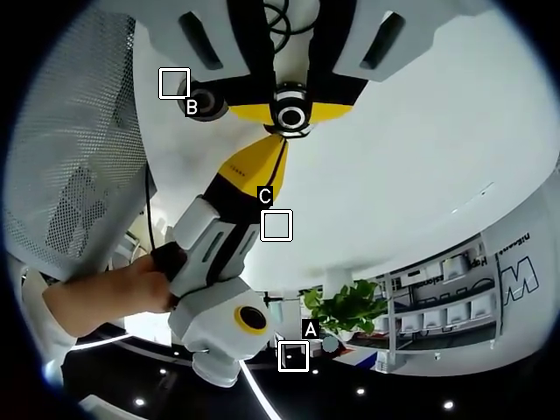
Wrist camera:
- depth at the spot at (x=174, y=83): 10 centimetres.
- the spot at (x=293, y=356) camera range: 417 centimetres.
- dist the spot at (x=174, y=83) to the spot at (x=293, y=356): 611 centimetres.
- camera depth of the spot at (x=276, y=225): 33 centimetres.
